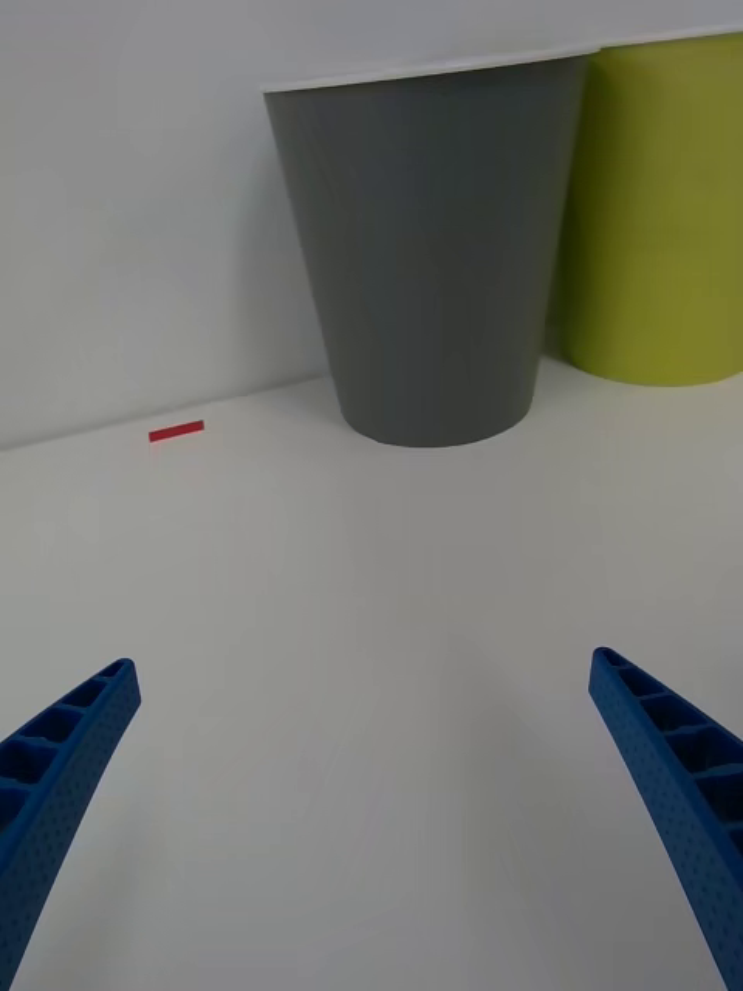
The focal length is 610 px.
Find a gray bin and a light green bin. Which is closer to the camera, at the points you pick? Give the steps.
Gray bin: pixel (424, 256), depth ≈ 35.6 cm
Light green bin: pixel (658, 208), depth ≈ 40.8 cm
Comparison: 35.6 < 40.8
Answer: gray bin
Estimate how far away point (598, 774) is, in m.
0.230
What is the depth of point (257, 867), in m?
0.215
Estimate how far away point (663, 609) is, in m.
0.295
